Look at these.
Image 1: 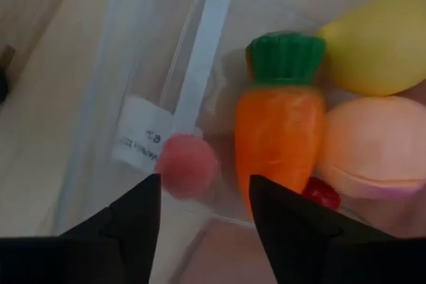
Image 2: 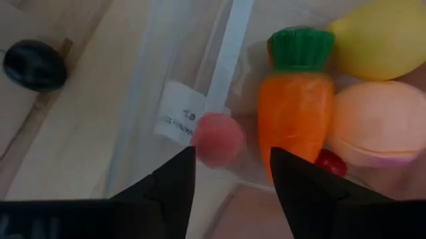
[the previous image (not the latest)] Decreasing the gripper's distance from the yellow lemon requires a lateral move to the right.
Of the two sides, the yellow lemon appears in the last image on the right.
